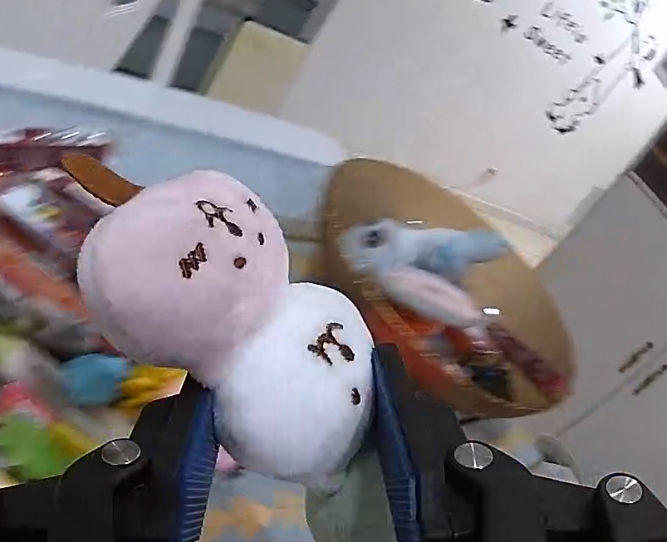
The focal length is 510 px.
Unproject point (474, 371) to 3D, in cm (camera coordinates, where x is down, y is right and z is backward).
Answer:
(7.6, 10.6, -37.0)

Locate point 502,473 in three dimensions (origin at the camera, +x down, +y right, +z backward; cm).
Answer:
(3.3, 2.7, -7.5)

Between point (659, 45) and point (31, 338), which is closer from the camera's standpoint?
point (31, 338)

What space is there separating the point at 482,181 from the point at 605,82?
1076mm

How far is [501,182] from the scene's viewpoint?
3.14 metres

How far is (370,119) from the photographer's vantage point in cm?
240.3

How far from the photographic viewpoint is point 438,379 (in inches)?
12.12

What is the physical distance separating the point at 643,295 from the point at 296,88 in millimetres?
1613

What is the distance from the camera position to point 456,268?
1.184ft

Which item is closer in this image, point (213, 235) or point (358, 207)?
point (213, 235)

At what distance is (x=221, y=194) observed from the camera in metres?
0.10

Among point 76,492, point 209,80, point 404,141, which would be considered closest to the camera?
point 76,492

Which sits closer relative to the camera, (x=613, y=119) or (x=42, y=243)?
(x=42, y=243)

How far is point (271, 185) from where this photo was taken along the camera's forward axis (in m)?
0.48

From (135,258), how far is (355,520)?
0.07 meters

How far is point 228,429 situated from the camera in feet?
0.32

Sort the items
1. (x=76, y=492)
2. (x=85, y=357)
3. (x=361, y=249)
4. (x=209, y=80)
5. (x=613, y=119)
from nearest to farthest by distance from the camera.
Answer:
1. (x=76, y=492)
2. (x=85, y=357)
3. (x=361, y=249)
4. (x=209, y=80)
5. (x=613, y=119)

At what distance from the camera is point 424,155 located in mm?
2722

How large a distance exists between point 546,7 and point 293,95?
140.5 centimetres

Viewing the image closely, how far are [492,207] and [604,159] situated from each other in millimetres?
1052

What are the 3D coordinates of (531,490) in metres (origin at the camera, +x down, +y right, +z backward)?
(0.034, 0.031, -0.070)

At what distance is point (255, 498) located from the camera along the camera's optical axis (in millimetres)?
254

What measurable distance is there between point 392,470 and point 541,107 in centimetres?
309.4
